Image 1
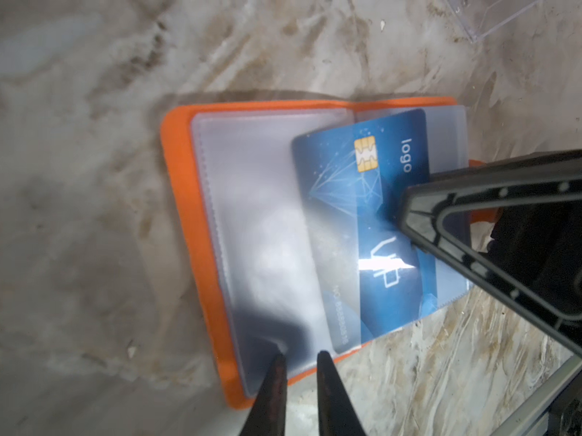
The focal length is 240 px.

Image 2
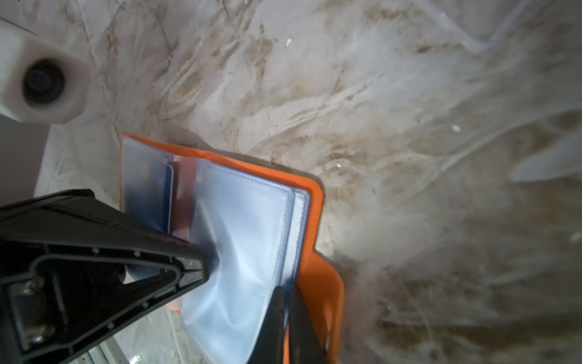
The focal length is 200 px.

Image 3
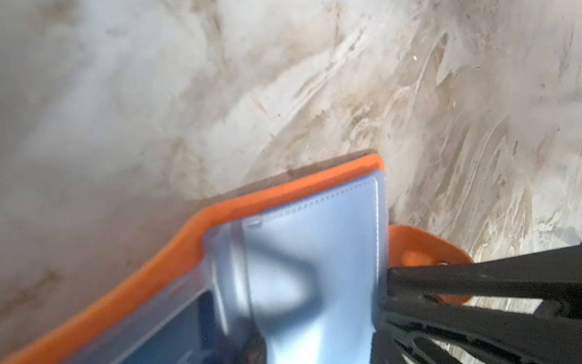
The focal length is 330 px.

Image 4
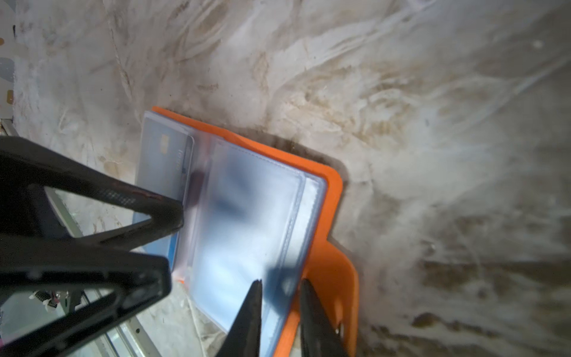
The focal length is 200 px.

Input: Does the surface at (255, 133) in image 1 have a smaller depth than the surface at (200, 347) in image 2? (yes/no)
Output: yes
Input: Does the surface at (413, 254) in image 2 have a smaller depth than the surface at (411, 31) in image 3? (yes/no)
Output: yes
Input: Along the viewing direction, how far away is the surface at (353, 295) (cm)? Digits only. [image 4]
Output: 8.5
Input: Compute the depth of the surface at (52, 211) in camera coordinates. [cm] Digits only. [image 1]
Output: 6.9
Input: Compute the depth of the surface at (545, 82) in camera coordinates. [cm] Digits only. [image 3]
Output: 23.1
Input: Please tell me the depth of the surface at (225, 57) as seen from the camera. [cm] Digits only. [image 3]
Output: 8.2
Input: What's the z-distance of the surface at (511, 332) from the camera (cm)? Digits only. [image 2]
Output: 6.3
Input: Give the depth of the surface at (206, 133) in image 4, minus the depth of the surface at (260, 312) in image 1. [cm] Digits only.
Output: 2.4
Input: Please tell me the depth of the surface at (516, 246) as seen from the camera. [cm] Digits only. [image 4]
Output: 6.3
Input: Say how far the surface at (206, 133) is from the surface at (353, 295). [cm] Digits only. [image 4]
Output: 10.4
